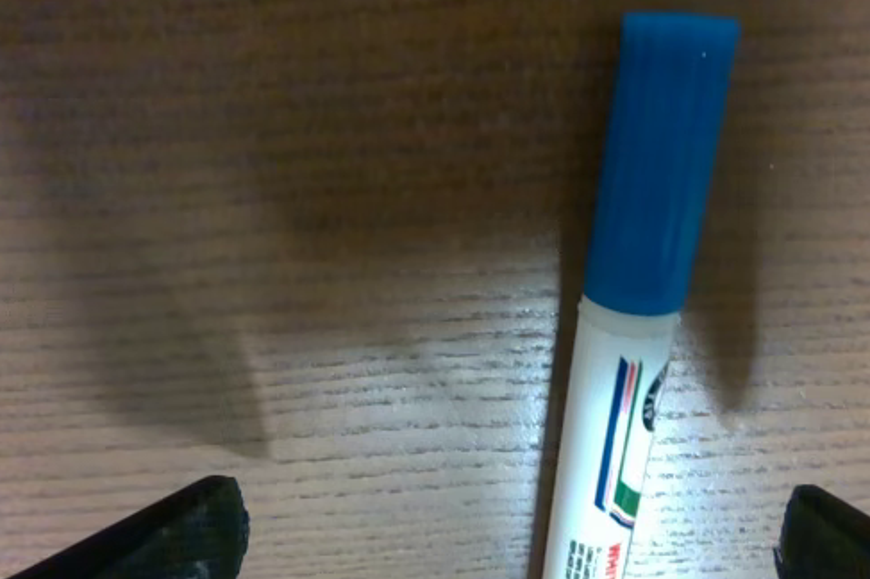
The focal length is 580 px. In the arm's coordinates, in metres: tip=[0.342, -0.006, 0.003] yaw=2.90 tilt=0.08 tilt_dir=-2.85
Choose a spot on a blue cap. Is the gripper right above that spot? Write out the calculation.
Blue cap: pixel (677, 45)
Where the gripper would land: (498, 444)
Error right in the image ≈ 0.021 m
Error up in the image ≈ 0.070 m
Image right, in the arm's axes = (cos(yaw), sin(yaw)) = (cos(2.90), sin(2.90)) = (-0.971, 0.239)
Image up, in the arm's axes = (-sin(yaw), cos(yaw)) = (-0.239, -0.971)
Move = error right * image right + error up * image up = 0.021 * (-0.971, 0.239) + 0.070 * (-0.239, -0.971) = (-0.037, -0.063) m
New position = tip + move = (0.342, -0.006) + (-0.037, -0.063) = (0.305, -0.069) m
Length of the move = sqrt((-0.037)^2 + (-0.063)^2) = 0.073 m
Lined up (within 0.02 m)? 0.073 >= 0.02, so no
